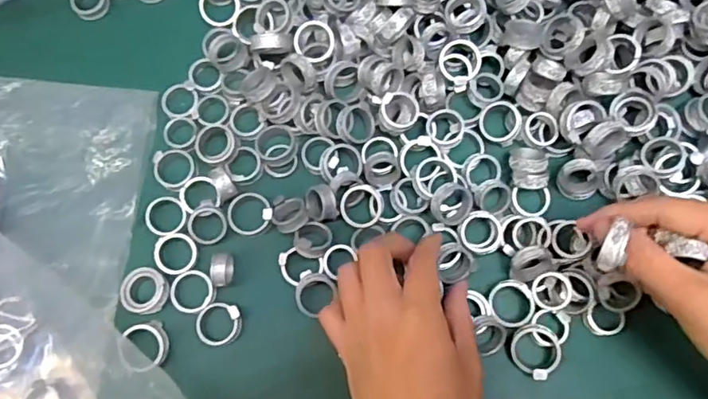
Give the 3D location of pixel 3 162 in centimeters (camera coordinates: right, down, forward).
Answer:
(-23.3, -2.5, 37.5)

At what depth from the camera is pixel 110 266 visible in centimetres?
35.6

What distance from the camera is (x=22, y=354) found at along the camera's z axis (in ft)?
1.108

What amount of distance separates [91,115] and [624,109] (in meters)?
0.351

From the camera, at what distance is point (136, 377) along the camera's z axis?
1.073 feet

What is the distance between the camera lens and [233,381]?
1.096 feet

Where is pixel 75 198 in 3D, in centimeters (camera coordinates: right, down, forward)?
(-18.3, -0.1, 37.0)

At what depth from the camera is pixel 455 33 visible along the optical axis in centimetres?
36.8

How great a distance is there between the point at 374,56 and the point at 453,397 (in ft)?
0.718

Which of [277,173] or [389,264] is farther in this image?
[277,173]

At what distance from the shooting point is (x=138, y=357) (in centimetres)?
32.9

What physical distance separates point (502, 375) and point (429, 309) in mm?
105

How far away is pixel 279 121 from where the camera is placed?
36.7 cm

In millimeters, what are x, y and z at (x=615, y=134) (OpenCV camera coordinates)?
(160, -39, 341)

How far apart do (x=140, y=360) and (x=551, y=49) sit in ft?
1.051

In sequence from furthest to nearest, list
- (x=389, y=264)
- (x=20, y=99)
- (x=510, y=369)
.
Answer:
(x=20, y=99)
(x=510, y=369)
(x=389, y=264)

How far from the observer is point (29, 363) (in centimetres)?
34.0

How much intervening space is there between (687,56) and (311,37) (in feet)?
0.833

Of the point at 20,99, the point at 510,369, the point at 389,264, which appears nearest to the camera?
the point at 389,264

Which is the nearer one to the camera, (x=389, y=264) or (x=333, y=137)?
(x=389, y=264)

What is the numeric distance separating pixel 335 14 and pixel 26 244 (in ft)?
0.826

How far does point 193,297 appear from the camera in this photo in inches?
13.82
